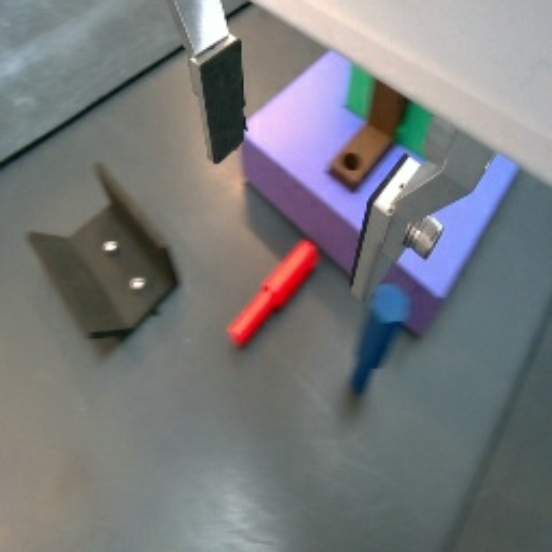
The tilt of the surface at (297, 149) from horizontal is 0 deg.
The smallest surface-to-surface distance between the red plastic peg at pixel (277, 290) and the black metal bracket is 7 centimetres.
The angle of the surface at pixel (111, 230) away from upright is 89 deg.
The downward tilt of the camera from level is 55 deg.
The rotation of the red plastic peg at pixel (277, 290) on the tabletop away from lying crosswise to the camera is 42 deg.
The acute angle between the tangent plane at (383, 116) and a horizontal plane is 88 deg.
